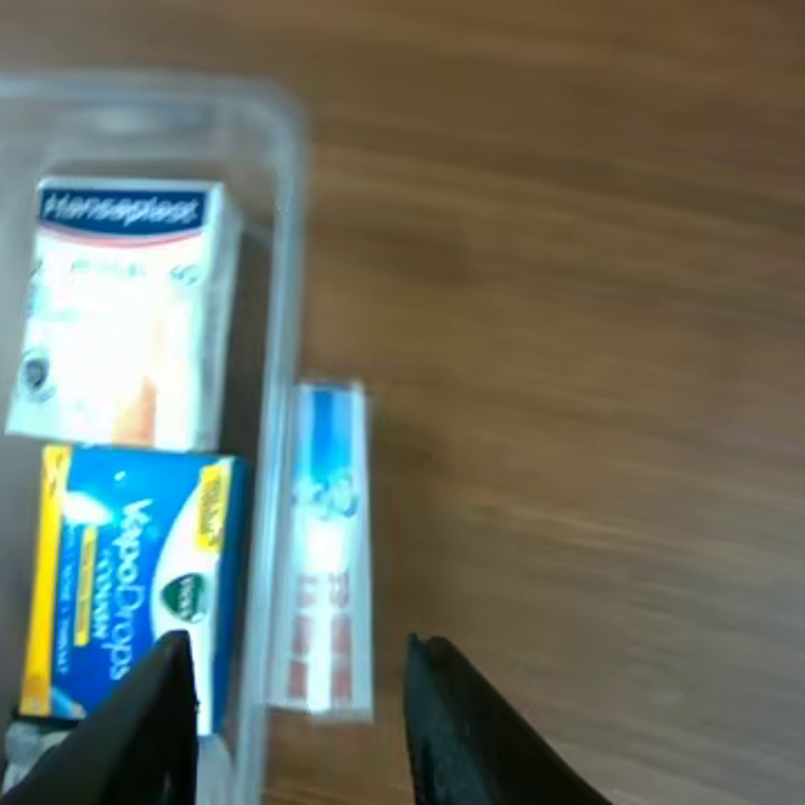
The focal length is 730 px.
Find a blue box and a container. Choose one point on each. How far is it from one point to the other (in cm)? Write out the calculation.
Blue box: pixel (139, 510), depth ≈ 28.9 cm
Container: pixel (16, 130), depth ≈ 28.0 cm
Gap in the image plane ≈ 15.6 cm
Depth gap = 28.9 - 28.0 = 0.9 cm
Total distance = √(gap in the image plane² + depth gap²) = √(15.6² + 0.9²) = 15.6 cm
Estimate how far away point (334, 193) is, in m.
0.328
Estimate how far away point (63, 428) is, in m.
0.281
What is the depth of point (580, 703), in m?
0.305
